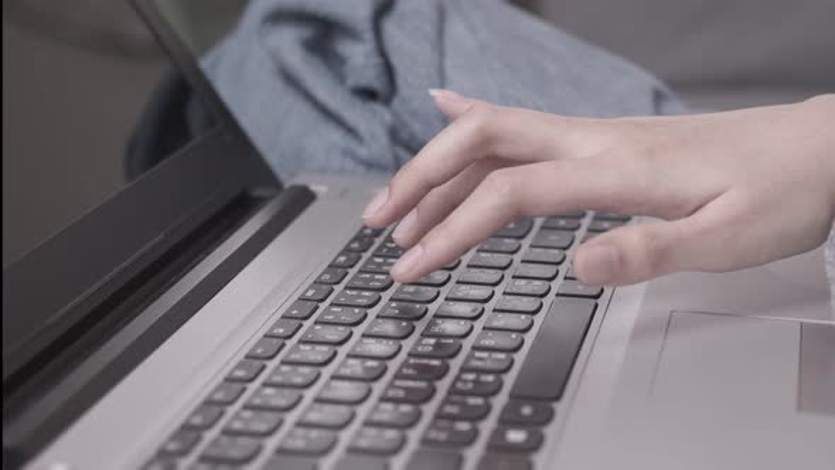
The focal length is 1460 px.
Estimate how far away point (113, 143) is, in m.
0.587
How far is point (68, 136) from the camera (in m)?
0.565
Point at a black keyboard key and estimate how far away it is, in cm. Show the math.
Pixel: (554, 350)
Endpoints: (530, 398), (580, 299)
Span in pixels = √((580 - 530)² + (398 - 299)²) = 111 px
Actual span ≈ 3.7 cm
Depth = focal length · actual span / span in pixels = 1460 · 3.7 / 111 = 48.7 cm
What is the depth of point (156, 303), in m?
0.538
